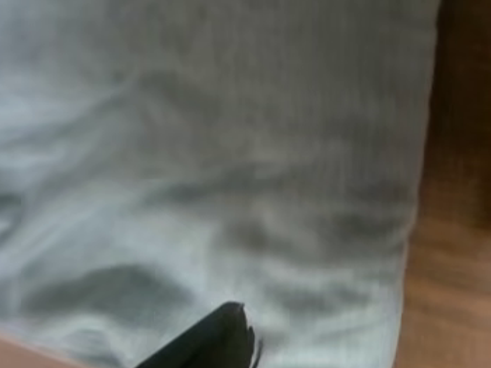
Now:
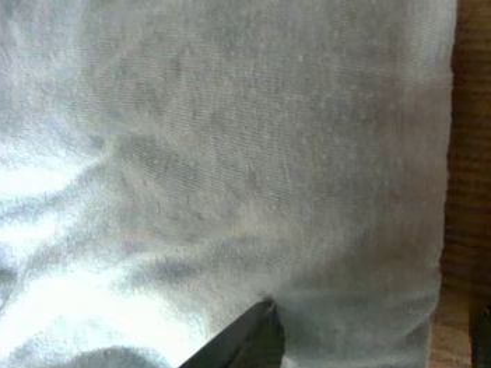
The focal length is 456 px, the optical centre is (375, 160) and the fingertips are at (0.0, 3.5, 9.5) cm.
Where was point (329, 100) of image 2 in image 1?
[338, 51]
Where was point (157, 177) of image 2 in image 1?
[177, 109]
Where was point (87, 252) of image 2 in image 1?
[99, 178]
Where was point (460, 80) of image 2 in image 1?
[442, 36]
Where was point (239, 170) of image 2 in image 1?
[258, 106]
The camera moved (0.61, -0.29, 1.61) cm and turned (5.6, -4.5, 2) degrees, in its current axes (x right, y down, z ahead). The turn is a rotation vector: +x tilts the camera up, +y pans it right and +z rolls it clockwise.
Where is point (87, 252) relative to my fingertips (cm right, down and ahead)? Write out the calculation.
Same point in image 1: (99, 178)
Lens distortion: small
Without the rotation = (99, 178) rotated by (-5.6, 4.5, -2) degrees = (145, 230)
Shift in x = 145 - 87 = 58 px
Pixels from centre = 145 - 375 = -230 px
Depth = (focal length * move right - pixels from centre * move ahead) / shift = (456 * 0.61 - (-230) * 1.61) / 58 = (278.16 - (-370.3)) / 58 = 648.46 / 58 = 11.2 cm
Right of the camera = (x - centre x) * depth / focal length = (87 - 375) * 11.2 / 456 = -7.1 cm
Down from the camera = (y - centre y) * depth / focal length = (252 - 160) * 11.2 / 456 = 2.3 cm
Offset = (right, down, depth) - fingertips = (-7.1, 2.3, 11.2) - (0.0, 3.5, 9.5) = (-7.1, -1.2, 1.7) cm
Would the fingertips close on that exact spot? no
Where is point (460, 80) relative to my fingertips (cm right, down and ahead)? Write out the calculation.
Same point in image 1: (442, 36)
Lens distortion: small, but the shift is too small to rely on once the turn is undone
Depth: about 9.2 cm
Right of the camera = (x - centre x) * depth / focal length = (460 - 375) * 9.2 / 456 = 1.7 cm
Down from the camera = (y - centre y) * depth / focal length = (80 - 160) * 9.2 / 456 = -1.6 cm
Offset = (right, down, depth) - fingertips = (1.7, -1.6, 9.2) - (0.0, 3.5, 9.5) = (1.7, -5.1, -0.3) cm
Would the fingertips close on that exact spot? no
